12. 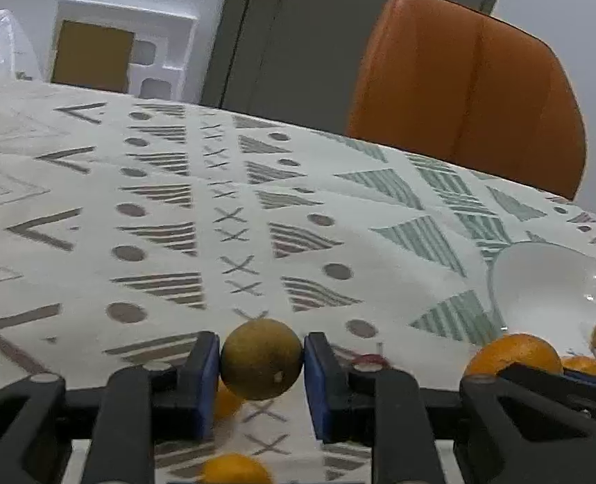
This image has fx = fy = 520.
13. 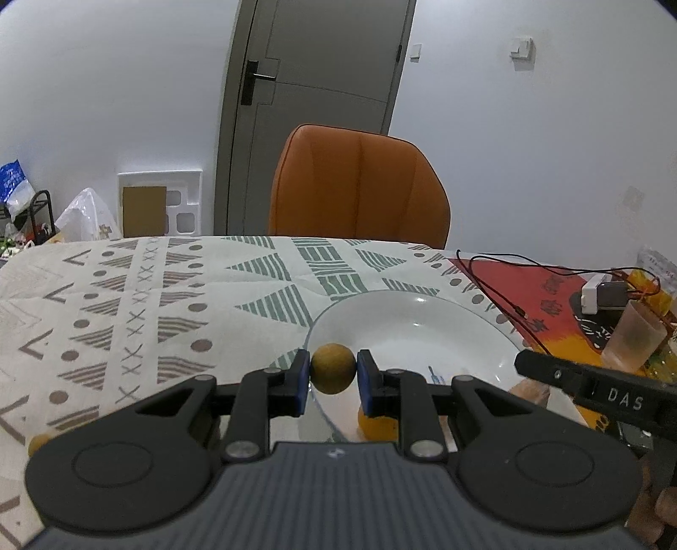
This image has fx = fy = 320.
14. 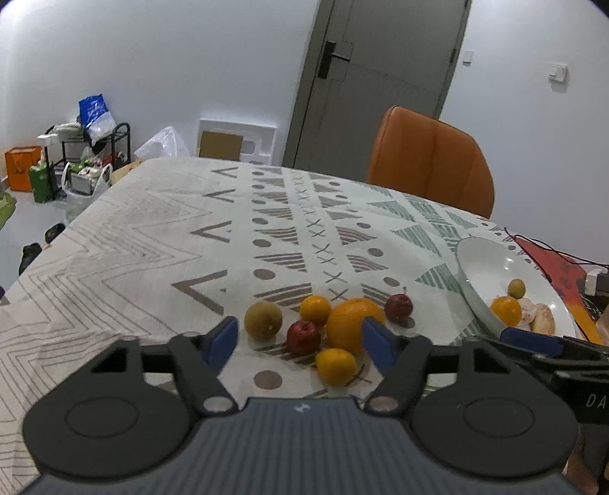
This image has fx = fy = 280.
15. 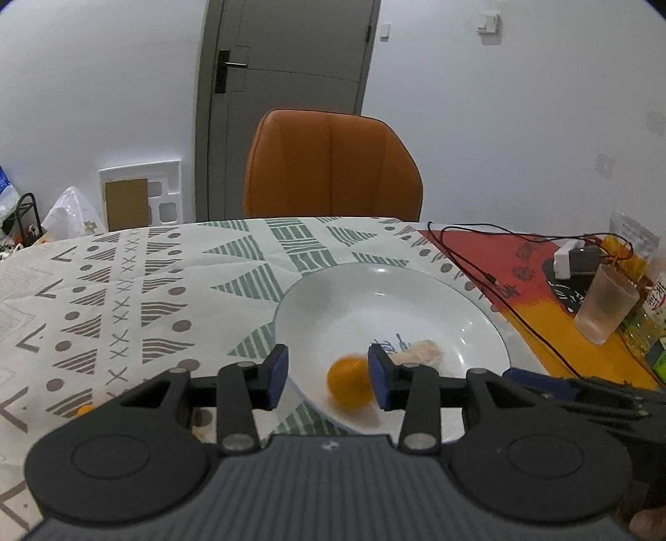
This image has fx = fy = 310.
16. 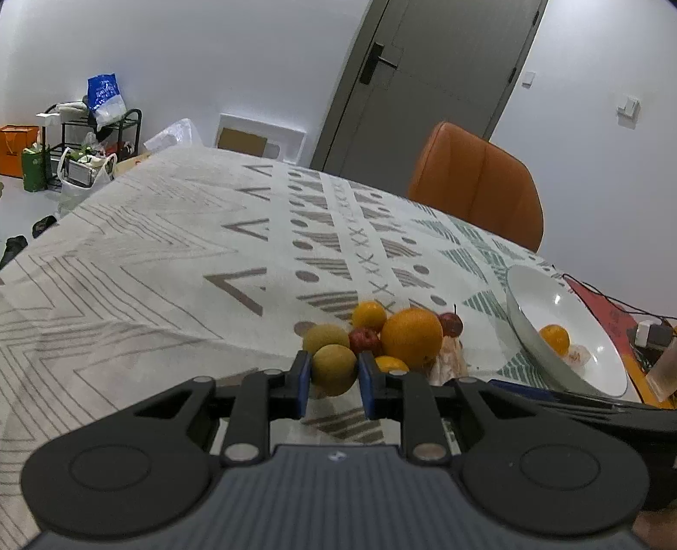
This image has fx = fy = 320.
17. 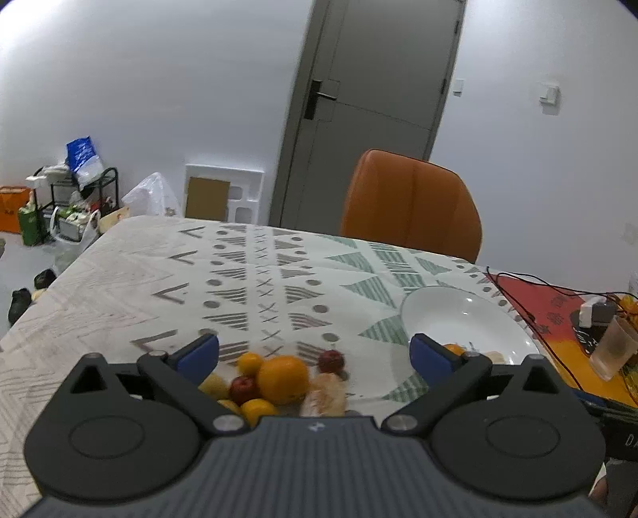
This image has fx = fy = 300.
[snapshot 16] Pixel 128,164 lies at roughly 132.5 cm from the camera.
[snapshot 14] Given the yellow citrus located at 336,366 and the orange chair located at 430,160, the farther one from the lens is the orange chair.
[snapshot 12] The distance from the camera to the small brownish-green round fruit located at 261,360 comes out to 13.4 cm.
